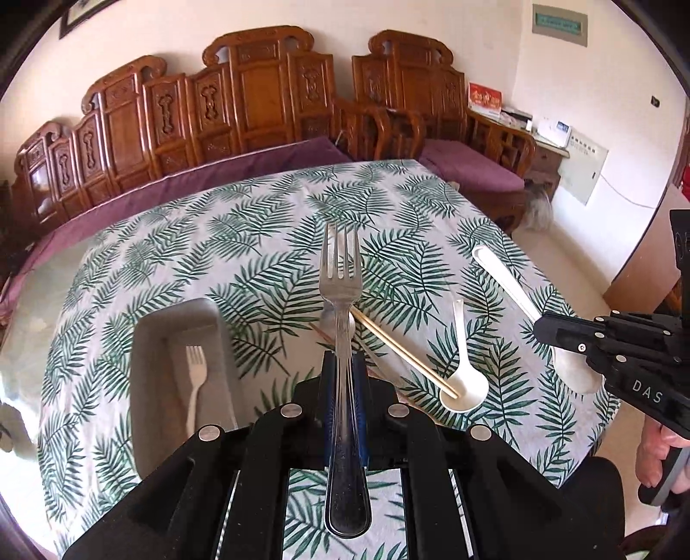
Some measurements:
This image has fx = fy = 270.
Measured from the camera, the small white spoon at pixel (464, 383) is 268 mm away.
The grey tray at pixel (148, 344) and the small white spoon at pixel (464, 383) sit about 384 mm from each other.
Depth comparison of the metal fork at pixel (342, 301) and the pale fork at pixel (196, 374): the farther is the pale fork.
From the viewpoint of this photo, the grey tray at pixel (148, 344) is 263 mm away.
